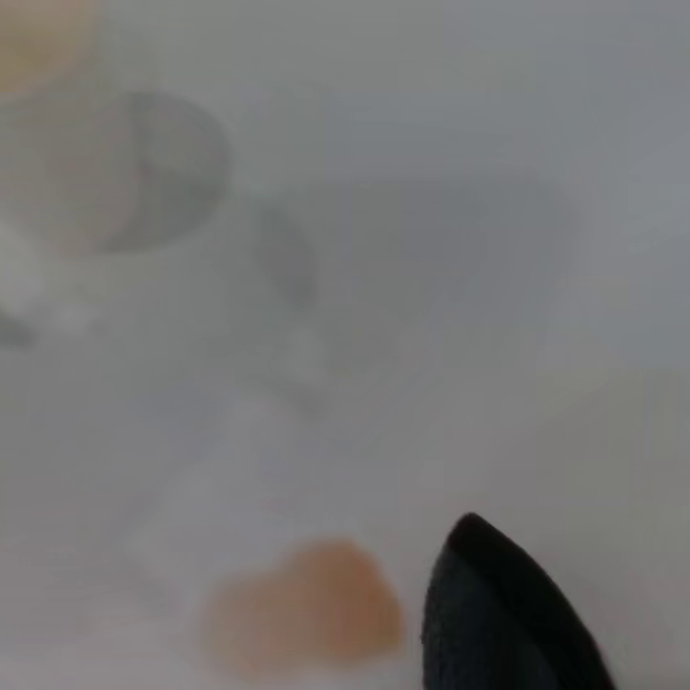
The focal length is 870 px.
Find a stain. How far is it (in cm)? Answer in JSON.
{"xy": [304, 611], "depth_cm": 24.3}
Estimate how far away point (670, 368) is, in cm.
26.6
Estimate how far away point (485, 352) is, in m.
0.28
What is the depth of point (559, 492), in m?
0.25
